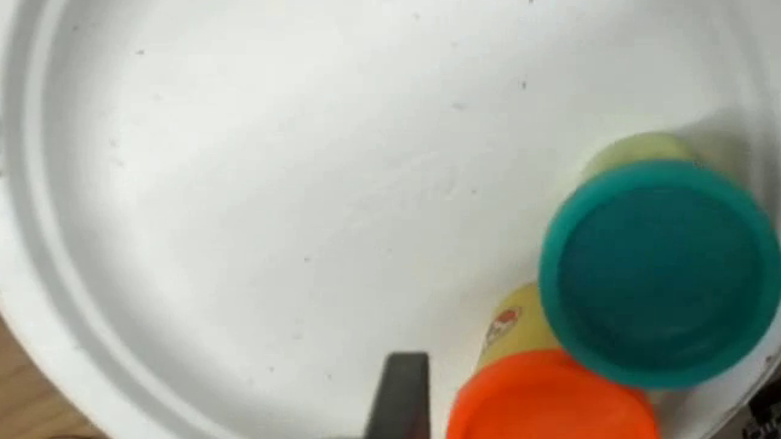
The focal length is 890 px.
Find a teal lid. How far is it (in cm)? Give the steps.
Location: (662, 262)
Edges: (660, 160), (660, 387)
Size in pixels = 387 - 160 = 227 px
Physical size ≈ 5.0 cm
Depth = focal length · physical size / size in pixels = 890 · 5.0 / 227 = 19.6 cm
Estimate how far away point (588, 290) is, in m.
0.190
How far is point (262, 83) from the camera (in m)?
0.224
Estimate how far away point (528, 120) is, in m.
0.226
